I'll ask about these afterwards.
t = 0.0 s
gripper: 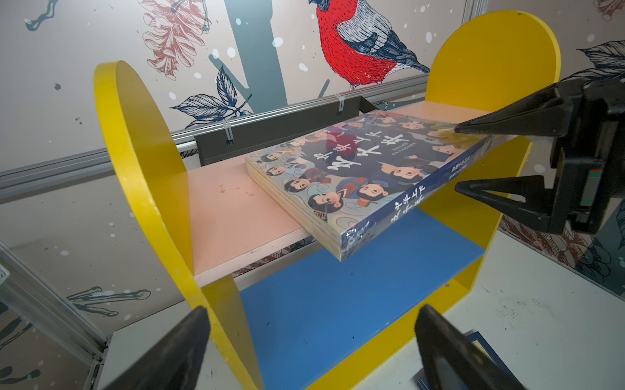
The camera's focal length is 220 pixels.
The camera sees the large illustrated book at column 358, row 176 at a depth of 7.7 inches.
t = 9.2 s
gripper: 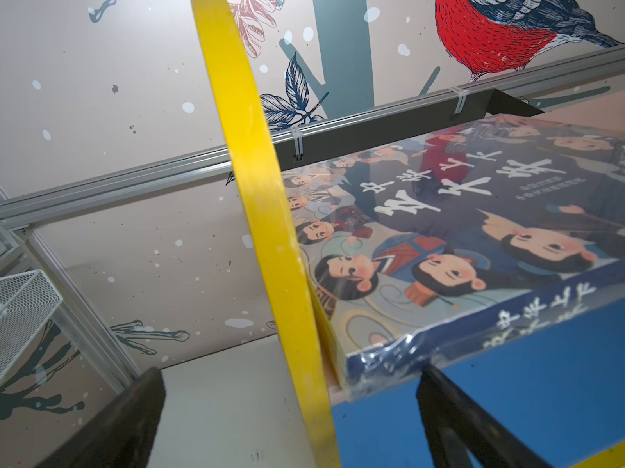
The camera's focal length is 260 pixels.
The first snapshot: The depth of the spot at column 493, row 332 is 18.6 inches.
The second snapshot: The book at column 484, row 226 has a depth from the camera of 5.1 inches.
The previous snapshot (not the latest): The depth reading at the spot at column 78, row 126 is 15.7 inches.
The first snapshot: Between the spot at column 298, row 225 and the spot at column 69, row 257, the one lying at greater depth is the spot at column 69, row 257.
